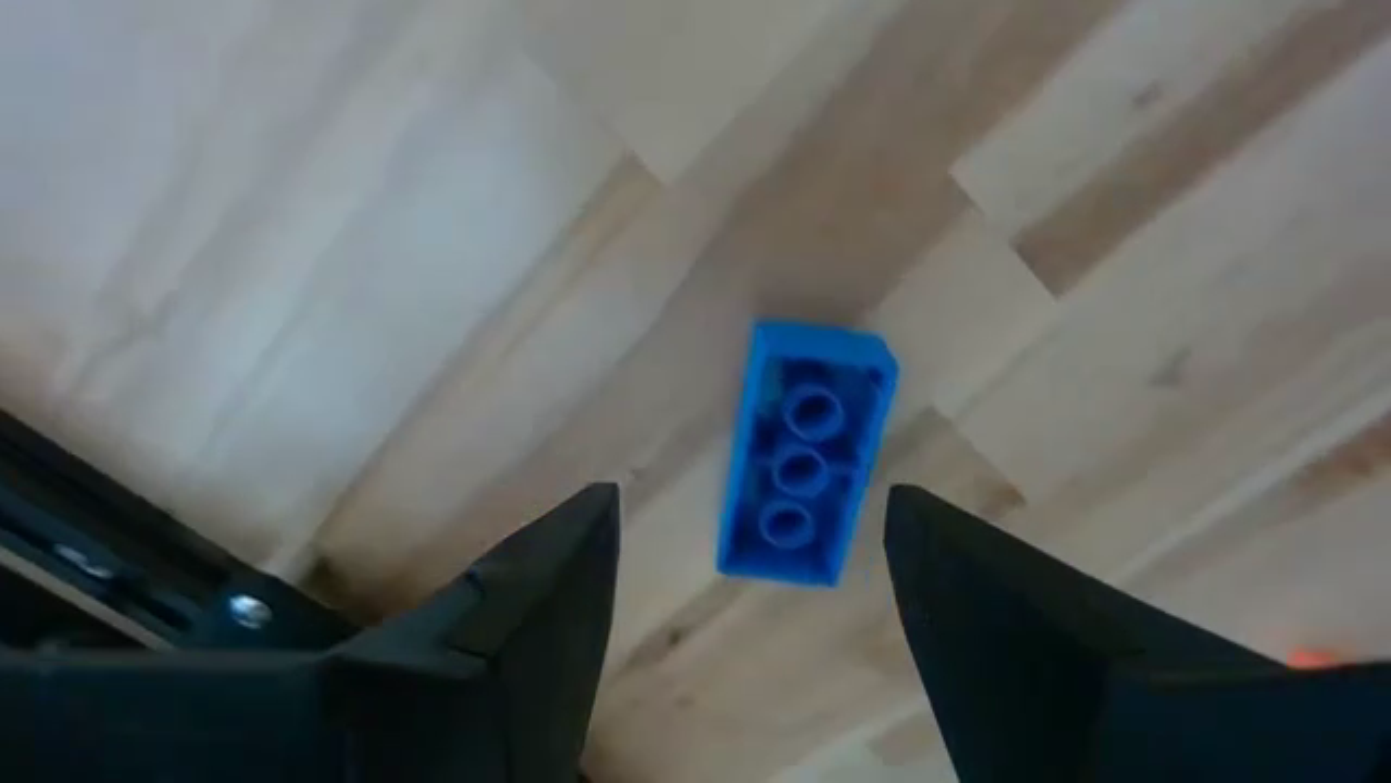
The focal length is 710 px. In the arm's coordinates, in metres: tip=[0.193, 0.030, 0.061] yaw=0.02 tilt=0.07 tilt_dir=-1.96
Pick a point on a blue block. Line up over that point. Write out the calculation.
Blue block: at (822, 368)
Going straight down, the gripper lands at: (751, 377)
Offset right in the picture: about 0.017 m
Offset up in the picture: about 0.002 m
Picture right, in the arm's axes = (cos(yaw), sin(yaw)) = (cos(0.02), sin(0.02)) = (1.000, 0.020)
Picture up, in the arm's axes = (-sin(yaw), cos(yaw)) = (-0.020, 1.000)
Move = offset right * picture right + offset up * picture up = 0.017 * (1.000, 0.020) + 0.002 * (-0.020, 1.000) = (0.017, 0.002) m
Goal = tip + move = (0.193, 0.030) + (0.017, 0.002) = (0.210, 0.032) m
Length of the move = sqrt(0.017^2 + 0.002^2) = 0.017 m
Lined up to begin with (within 0.02 m)? 0.017 < 0.02, so yes
